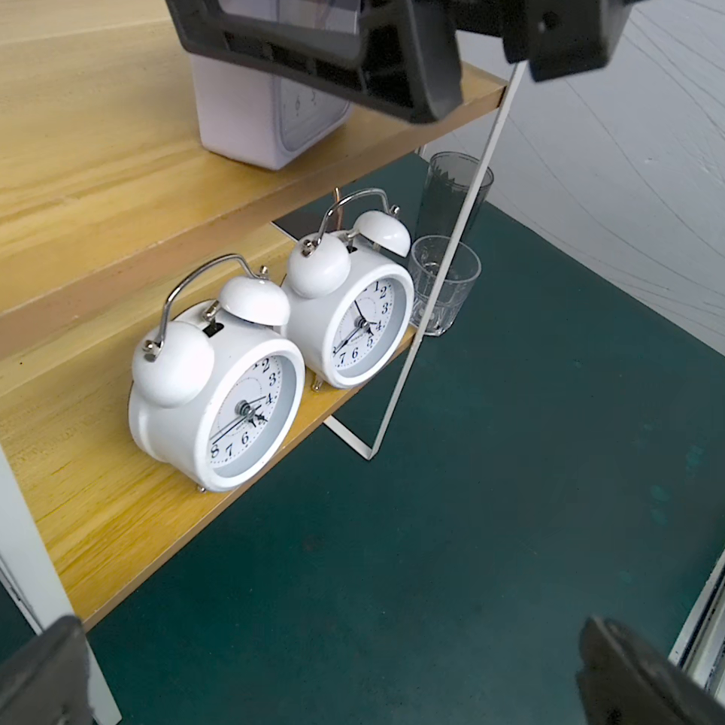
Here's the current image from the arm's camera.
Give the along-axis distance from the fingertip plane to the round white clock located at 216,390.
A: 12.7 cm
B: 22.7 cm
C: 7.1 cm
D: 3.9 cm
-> A
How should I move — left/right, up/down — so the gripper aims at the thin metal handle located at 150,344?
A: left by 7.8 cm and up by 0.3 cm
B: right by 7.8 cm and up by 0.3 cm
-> A
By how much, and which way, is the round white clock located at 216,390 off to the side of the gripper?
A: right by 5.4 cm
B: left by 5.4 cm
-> B
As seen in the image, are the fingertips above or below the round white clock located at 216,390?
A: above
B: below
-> B
